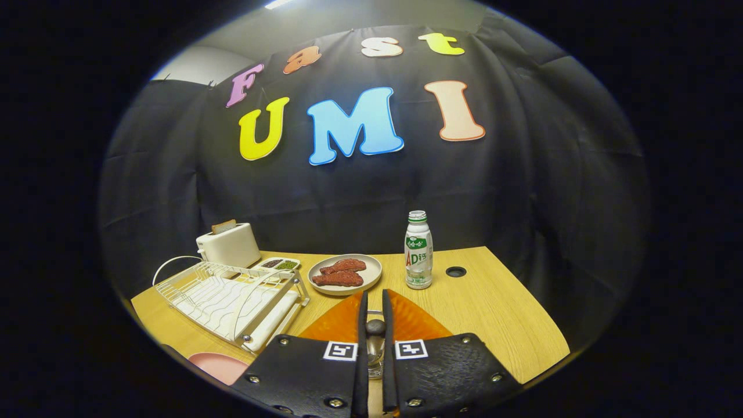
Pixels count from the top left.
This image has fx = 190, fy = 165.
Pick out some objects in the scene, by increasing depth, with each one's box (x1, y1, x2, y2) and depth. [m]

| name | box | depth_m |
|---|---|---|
| white plastic bottle | [404, 210, 433, 289] | 0.374 |
| fried chicken piece | [312, 270, 363, 287] | 0.458 |
| white round plate | [307, 254, 382, 296] | 0.488 |
| white toaster | [196, 223, 261, 268] | 0.520 |
| fried chicken piece | [320, 258, 366, 275] | 0.529 |
| orange letter | [424, 81, 485, 141] | 0.532 |
| divided condiment tray | [251, 257, 301, 273] | 0.562 |
| blue letter | [307, 87, 404, 165] | 0.572 |
| yellow letter | [239, 97, 290, 161] | 0.669 |

